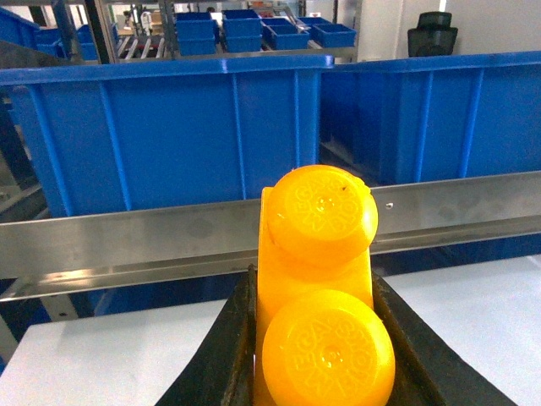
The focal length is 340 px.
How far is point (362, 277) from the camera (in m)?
0.083
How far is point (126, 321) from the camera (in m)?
0.476
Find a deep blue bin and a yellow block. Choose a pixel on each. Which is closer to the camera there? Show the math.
Deep blue bin: at (107, 156), depth ≈ 35.8 cm
Yellow block: at (324, 348), depth ≈ 6.6 cm
Depths: 6.6 < 35.8
Closer: yellow block
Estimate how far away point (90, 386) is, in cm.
39.5
